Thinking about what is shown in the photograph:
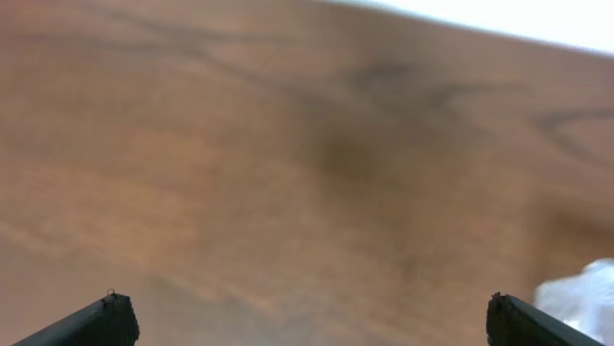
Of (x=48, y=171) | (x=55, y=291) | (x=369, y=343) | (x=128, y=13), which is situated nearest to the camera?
(x=369, y=343)

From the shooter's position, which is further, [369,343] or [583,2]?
[583,2]

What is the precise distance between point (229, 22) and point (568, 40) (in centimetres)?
37.5

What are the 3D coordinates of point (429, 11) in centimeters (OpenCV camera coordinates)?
(13.7, -18.1, 42.6)

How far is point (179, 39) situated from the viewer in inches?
17.11

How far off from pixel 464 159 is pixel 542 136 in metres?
0.09

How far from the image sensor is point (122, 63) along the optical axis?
427mm

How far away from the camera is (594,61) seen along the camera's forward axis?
41.0 cm

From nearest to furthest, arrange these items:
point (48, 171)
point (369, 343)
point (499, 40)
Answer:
point (369, 343), point (48, 171), point (499, 40)

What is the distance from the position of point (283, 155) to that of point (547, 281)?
0.896ft

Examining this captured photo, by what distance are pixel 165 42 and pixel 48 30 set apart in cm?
14.5

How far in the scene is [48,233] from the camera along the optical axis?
36.7 centimetres

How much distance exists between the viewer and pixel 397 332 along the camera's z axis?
12.93 inches

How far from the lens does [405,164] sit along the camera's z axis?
0.38 m

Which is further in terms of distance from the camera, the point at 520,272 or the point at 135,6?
the point at 135,6

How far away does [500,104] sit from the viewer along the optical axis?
39.6 centimetres

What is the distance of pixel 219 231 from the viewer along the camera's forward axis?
0.36m

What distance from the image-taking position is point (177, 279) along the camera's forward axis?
34.9cm

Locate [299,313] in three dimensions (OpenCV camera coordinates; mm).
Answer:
(-7, 127, 336)

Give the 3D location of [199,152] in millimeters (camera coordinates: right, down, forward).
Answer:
(-111, -21, 389)

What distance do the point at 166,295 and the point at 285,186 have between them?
0.15 meters

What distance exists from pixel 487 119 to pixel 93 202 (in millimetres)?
410

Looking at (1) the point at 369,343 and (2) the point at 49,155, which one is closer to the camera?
(1) the point at 369,343
